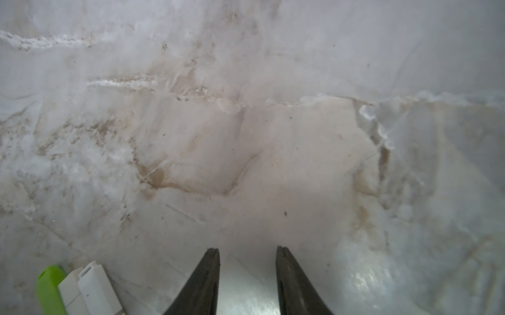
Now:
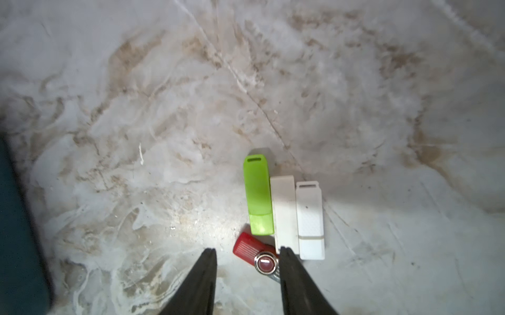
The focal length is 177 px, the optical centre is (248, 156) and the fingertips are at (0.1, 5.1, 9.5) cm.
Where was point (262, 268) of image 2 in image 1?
out of view
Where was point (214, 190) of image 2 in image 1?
out of view
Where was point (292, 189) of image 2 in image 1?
[74, 284]
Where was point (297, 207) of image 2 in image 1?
[83, 300]
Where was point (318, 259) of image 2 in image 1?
out of view
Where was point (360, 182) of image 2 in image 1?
[127, 236]
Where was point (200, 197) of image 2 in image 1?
out of view
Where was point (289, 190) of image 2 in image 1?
[72, 286]
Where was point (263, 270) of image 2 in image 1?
out of view
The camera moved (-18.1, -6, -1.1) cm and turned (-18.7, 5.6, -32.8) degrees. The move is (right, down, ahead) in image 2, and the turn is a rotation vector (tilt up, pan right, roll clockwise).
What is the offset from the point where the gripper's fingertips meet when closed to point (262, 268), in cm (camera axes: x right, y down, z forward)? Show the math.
Match in image 1: out of view, so can't triangulate
Depth: about 13.8 cm
Right of the camera: about 1.1 cm
Down from the camera: about 8.1 cm
From the fingertips = (right, down, depth) - fingertips = (1.1, 8.1, 13.8) - (0.1, 5.1, 9.5) = (1.0, 3.0, 4.3) cm
Between the fingers? no
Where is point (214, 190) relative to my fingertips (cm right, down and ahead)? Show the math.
Match in image 1: out of view, so can't triangulate
Depth: about 14.8 cm
Right of the camera: about -2.9 cm
Down from the camera: about 2.7 cm
From the fingertips = (right, down, depth) - fingertips = (-2.9, 2.7, 14.8) - (0.1, 5.1, 9.5) = (-3.0, -2.4, 5.3) cm
Between the fingers? no
